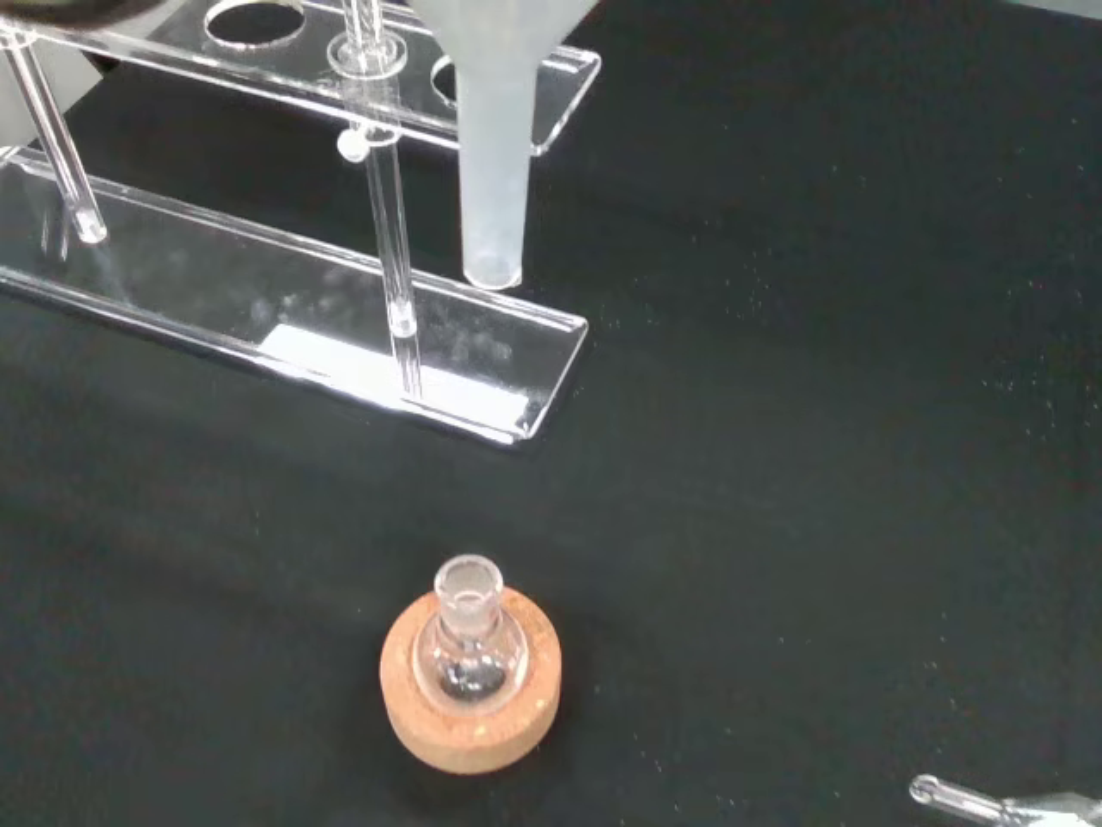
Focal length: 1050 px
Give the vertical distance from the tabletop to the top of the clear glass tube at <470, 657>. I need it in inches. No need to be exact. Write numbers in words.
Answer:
four inches
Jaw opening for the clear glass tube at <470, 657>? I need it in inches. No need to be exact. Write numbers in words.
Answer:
two inches
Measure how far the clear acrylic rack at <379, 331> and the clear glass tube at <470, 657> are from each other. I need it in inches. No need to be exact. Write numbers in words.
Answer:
nine inches
